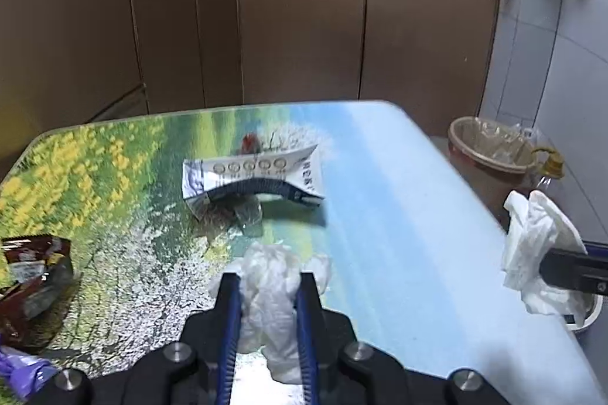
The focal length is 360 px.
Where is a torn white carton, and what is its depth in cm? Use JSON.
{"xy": [253, 178], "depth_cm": 31.2}
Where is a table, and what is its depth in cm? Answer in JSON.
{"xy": [407, 228], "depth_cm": 31.6}
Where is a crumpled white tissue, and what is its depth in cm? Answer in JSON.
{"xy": [270, 298], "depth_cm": 11.1}
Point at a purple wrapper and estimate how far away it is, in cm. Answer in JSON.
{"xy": [13, 366], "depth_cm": 17.3}
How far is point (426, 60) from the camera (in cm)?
107.8
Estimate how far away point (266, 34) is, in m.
1.20
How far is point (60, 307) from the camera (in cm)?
24.8
